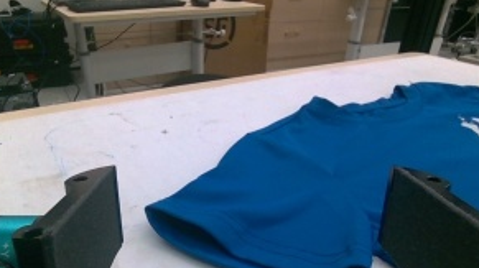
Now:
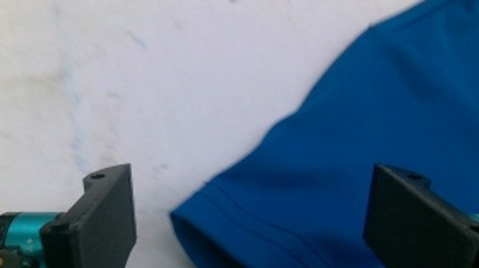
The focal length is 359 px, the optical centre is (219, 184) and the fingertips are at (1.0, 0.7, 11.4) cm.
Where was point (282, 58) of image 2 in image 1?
[199, 153]
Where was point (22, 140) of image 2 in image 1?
[37, 206]
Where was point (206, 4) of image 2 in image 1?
[149, 136]
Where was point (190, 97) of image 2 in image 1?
[146, 176]
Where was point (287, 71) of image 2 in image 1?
[204, 158]
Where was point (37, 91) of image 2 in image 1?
[44, 183]
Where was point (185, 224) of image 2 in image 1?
[160, 213]
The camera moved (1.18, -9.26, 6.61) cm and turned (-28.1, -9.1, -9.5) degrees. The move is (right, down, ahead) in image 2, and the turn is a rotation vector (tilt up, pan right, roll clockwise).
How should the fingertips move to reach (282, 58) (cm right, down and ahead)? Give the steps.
Same point in image 1: (199, 153)
Lens distortion: small
Corrected for the turn = (199, 153) rotated by (28.1, 9.1, 9.5) degrees = (282, -48)
Disparity in y = -48 - 58 = -106 px
Pixels from centre = -48 - 184 = -232 px
Depth = (focal length · move down - pixels from centre · move ahead) / disparity = (359 · (-9.26) - (-232) · 6.61) / (-106) = (-3324.34 - (-1533.52)) / (-106) = -1790.82 / (-106) = 16.9 cm
Right of the camera = (x - centre x) · depth / focal length = (282 - 219) · 16.9 / 359 = 3.0 cm
Down from the camera = (y - centre y) · depth / focal length = (58 - 184) · 16.9 / 359 = -5.9 cm
Offset = (right, down, depth) - fingertips = (3.0, -5.9, 16.9) - (1.0, 0.7, 11.4) = (2.0, -6.6, 5.5) cm
If I closed now, would that point be between the fingertips? no
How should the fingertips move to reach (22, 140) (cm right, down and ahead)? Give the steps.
Same point in image 1: (37, 206)
Lens distortion: small
Corrected for the turn = (37, 206) rotated by (28.1, 9.1, 9.5) degrees = (102, -4)
Disparity in y = -4 - 140 = -144 px
Pixels from centre = -4 - 184 = -188 px
Depth = (focal length · move down - pixels from centre · move ahead) / disparity = (359 · (-9.26) - (-188) · 6.61) / (-144) = (-3324.34 - (-1242.68)) / (-144) = -2081.66 / (-144) = 14.5 cm
Right of the camera = (x - centre x) · depth / focal length = (22 - 219) · 14.5 / 359 = -8.0 cm
Down from the camera = (y - centre y) · depth / focal length = (140 - 184) · 14.5 / 359 = -1.8 cm
Offset = (right, down, depth) - fingertips = (-8.0, -1.8, 14.5) - (1.0, 0.7, 11.4) = (-9.0, -2.5, 3.1) cm
If I closed now, would that point be between the fingertips? no
